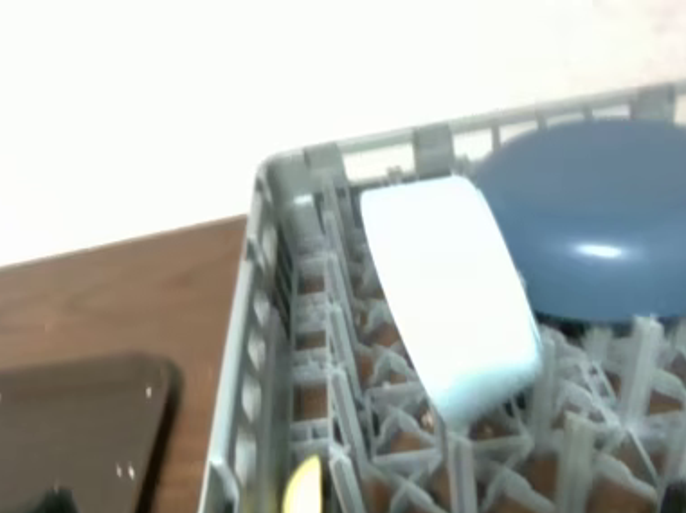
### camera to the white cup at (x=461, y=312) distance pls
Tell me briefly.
Roughly 22.5 centimetres.

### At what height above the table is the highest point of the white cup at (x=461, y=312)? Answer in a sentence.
Its top is 18.1 centimetres up.

